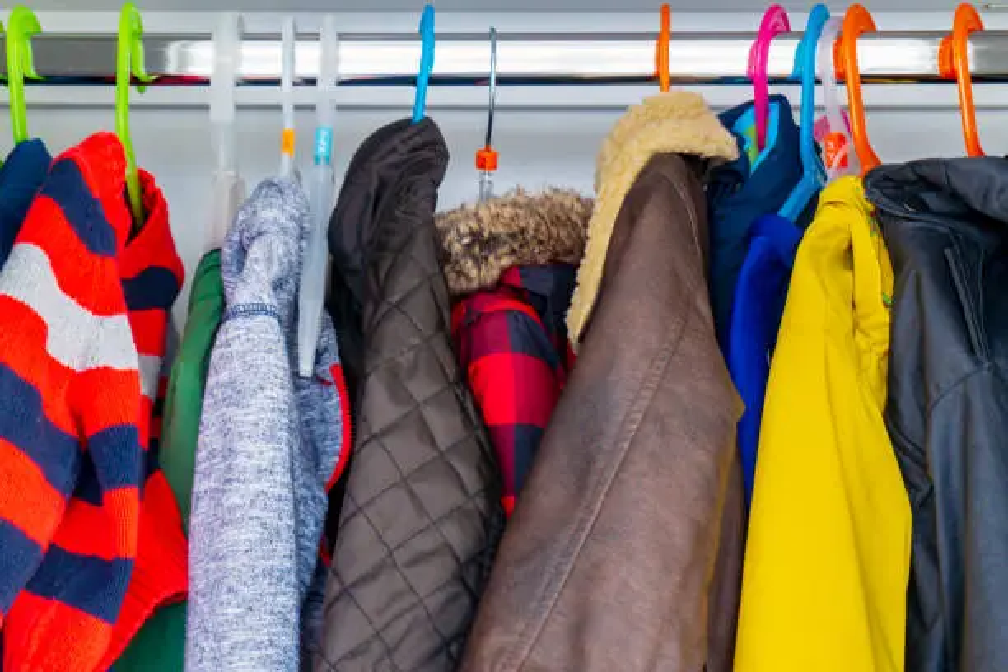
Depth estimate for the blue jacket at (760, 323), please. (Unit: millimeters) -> ~993 millimeters
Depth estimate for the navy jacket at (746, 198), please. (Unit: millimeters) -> ~1043 millimeters
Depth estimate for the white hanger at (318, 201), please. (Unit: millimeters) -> ~1052 millimeters
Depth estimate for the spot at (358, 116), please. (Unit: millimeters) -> ~1365 millimeters
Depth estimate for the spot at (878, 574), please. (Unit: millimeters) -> ~912 millimeters
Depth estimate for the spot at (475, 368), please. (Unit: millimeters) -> ~998 millimeters
